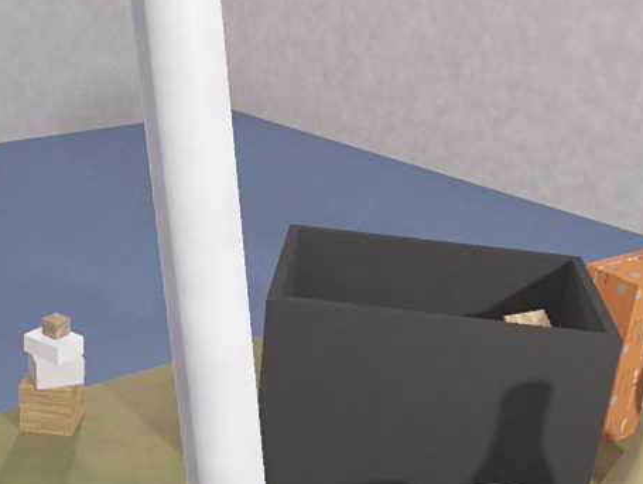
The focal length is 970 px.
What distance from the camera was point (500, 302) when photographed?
3.316 feet

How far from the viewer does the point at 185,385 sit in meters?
0.559

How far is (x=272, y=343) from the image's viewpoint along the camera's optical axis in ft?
2.743

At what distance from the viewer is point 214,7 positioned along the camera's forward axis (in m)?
0.511

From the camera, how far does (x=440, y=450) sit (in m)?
0.859

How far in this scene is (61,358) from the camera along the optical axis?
37.97 inches

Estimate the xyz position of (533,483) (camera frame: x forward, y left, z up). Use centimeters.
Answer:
(86.4, -18.9, -21.5)

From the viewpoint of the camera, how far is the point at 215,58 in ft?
1.692

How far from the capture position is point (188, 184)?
52.2 cm

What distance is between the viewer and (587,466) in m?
0.854
